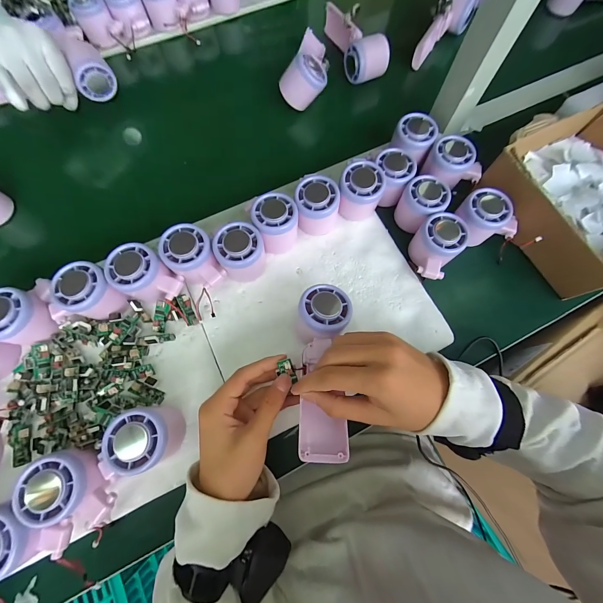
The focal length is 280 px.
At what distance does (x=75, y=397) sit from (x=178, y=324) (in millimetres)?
126

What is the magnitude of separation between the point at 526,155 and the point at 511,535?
0.645m

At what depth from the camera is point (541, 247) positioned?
1.170ft

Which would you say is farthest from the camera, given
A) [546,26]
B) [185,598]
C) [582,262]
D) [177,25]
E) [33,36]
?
[546,26]

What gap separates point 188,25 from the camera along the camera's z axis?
1.664ft

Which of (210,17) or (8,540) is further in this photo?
(210,17)

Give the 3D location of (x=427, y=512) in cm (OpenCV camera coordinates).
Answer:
(14.6, 24.5, 32.7)

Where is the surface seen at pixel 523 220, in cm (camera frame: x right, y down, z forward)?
(28.3, -10.4, 35.9)

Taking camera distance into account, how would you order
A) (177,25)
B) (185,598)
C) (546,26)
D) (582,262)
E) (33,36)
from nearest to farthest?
(185,598), (582,262), (33,36), (177,25), (546,26)

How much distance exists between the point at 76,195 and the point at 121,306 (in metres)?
0.296

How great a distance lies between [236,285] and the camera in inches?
14.21

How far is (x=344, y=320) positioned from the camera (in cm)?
28.7

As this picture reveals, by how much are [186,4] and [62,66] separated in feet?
0.824

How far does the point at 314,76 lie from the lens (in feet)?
1.346

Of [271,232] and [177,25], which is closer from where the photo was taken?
[271,232]

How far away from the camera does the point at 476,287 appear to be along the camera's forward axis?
1.330 ft

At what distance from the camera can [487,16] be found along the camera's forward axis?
30.4 cm

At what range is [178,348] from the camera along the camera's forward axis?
1.092 ft

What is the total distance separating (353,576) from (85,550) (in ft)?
0.857

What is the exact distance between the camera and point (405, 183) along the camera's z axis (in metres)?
0.360

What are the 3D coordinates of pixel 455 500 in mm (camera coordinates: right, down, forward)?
(219, 283, 399)

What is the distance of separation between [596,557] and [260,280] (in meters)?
0.379

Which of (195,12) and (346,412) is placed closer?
(346,412)
